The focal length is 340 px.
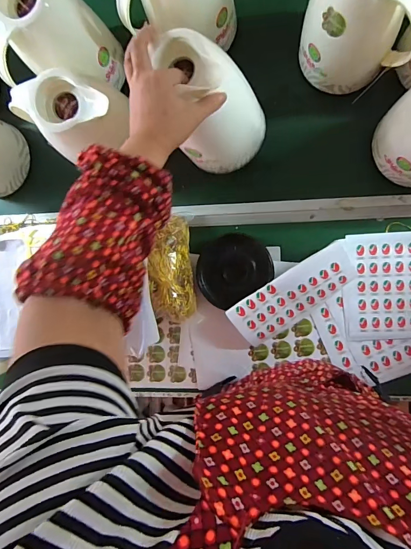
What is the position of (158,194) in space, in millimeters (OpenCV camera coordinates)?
(-51, -88, 385)

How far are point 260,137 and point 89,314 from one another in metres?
0.412

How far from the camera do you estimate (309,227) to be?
618mm

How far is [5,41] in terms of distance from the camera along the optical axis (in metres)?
0.504

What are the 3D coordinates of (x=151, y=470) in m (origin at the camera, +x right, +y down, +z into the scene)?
(-0.034, 0.127, 0.227)

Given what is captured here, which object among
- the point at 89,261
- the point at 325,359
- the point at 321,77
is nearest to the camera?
the point at 89,261

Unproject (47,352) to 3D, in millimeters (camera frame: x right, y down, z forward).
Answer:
(-128, 63, 291)

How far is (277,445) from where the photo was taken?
0.261 metres

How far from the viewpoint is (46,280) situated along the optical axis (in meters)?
0.311

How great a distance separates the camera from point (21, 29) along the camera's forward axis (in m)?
0.492

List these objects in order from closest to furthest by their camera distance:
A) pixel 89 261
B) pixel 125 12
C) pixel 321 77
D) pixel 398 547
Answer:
pixel 398 547, pixel 89 261, pixel 125 12, pixel 321 77

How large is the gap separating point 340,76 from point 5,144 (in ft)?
1.949

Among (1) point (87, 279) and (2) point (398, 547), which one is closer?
(2) point (398, 547)

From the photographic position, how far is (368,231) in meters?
0.594

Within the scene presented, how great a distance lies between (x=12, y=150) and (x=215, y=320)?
487 millimetres

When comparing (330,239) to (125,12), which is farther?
(330,239)

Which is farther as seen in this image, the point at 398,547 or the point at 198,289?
the point at 198,289

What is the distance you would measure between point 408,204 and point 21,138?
2.364 feet

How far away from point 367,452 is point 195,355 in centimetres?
41.9

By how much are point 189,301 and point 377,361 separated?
0.361 meters

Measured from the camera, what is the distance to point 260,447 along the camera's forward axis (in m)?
0.259

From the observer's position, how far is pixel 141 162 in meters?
0.376

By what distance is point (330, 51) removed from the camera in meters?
0.502
